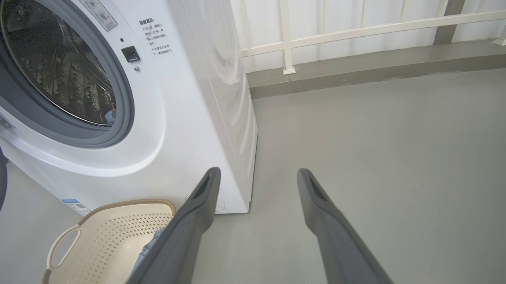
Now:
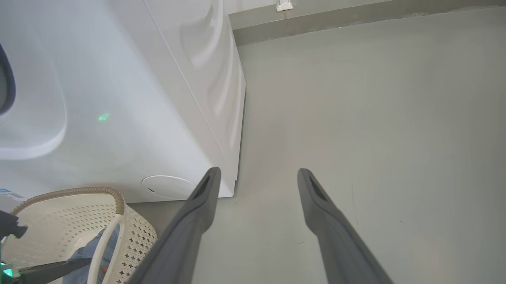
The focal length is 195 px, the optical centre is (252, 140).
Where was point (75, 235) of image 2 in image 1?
[122, 239]
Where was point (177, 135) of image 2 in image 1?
[220, 165]
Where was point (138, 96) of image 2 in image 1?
[205, 142]
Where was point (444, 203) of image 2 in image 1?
[401, 221]
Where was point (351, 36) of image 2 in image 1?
[340, 95]
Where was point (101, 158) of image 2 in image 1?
[164, 178]
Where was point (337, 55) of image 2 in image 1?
[329, 109]
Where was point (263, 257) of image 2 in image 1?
[269, 258]
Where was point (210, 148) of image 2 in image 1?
[237, 174]
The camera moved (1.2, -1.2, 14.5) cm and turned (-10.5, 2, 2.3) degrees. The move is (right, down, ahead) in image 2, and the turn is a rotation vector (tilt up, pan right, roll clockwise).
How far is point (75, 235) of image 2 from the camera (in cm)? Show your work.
In image 1: (122, 239)
Lens distortion: too large to triangulate
Depth: about 37.3 cm
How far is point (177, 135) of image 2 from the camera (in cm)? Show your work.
In image 1: (220, 165)
Lens distortion: small
With the camera's turn undone = (220, 165) rotated by (10.5, -2, -2.3) degrees = (214, 131)
Disparity in x = 214 - 177 = 37 px
Pixels from centre = 214 - 252 = -38 px
Depth = (focal length * move right - pixels from centre * move ahead) / disparity = (195 * 1.2 - (-38) * 14.5) / 37 = (234 - (-551)) / 37 = 785 / 37 = 21.2 cm
